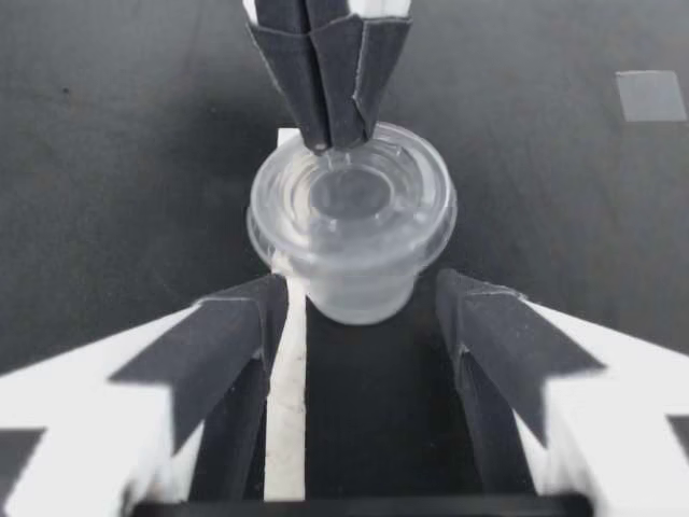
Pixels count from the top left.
The front-to-back separation from the thin white strip at 285,399 back to the point at 570,129 is 3.2 centimetres.
The front-to-back separation from the point at 283,365 back to the point at 435,120 is 2.9 centimetres.
Measured from the camera, the point at 582,224 is 18.5 centimetres away.
From the lens, the point at 313,415 is about 16.4 centimetres away.
